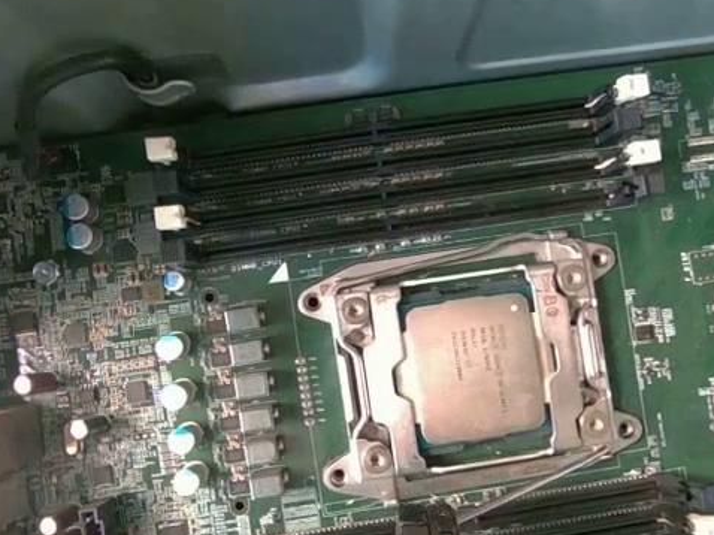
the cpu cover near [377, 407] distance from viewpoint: 17.9 centimeters.
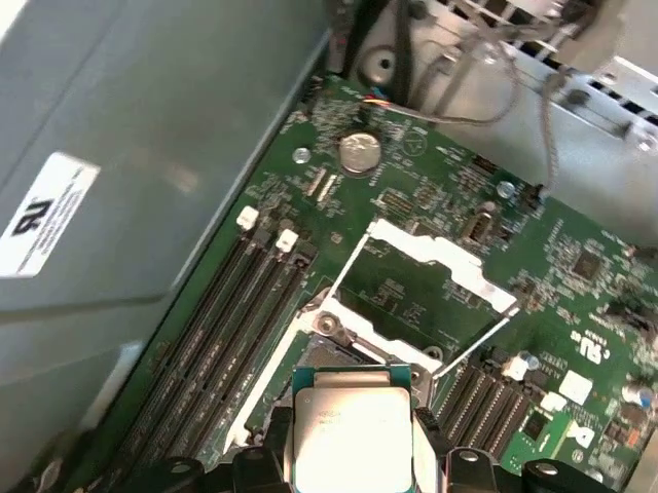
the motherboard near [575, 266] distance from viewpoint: 19.5 centimeters.
